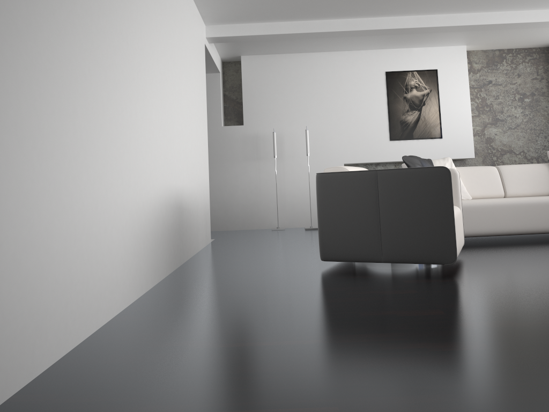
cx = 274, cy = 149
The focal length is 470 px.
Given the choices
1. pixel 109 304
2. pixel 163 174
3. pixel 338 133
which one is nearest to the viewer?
pixel 109 304

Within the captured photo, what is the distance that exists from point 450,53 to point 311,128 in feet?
7.46

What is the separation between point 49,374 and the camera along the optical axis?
1.52 m

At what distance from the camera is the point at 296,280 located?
2870mm

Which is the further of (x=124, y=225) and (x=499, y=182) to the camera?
(x=499, y=182)

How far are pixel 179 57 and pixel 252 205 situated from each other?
3153mm

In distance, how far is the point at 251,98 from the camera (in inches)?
268

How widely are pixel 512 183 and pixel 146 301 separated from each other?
393 cm

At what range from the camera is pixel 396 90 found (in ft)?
22.2

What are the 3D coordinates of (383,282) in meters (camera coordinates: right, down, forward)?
(0.62, 0.76, 2.70)

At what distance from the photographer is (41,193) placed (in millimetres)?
1586

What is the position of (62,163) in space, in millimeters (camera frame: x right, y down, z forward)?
(-786, 54, 1749)

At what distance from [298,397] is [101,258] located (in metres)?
1.17

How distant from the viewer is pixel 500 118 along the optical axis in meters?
7.01

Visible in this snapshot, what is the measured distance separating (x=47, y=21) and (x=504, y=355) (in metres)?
1.92

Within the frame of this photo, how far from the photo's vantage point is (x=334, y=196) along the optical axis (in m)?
3.24

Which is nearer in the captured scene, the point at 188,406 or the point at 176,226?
the point at 188,406

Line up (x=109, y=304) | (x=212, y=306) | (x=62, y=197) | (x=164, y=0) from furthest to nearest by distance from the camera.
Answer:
1. (x=164, y=0)
2. (x=212, y=306)
3. (x=109, y=304)
4. (x=62, y=197)

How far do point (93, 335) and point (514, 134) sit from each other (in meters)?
6.71

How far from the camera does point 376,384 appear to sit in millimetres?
1336

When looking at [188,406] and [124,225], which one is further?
[124,225]

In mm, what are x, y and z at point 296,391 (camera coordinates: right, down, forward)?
(60, 674, 1315)

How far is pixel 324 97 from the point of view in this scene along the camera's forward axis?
679 centimetres
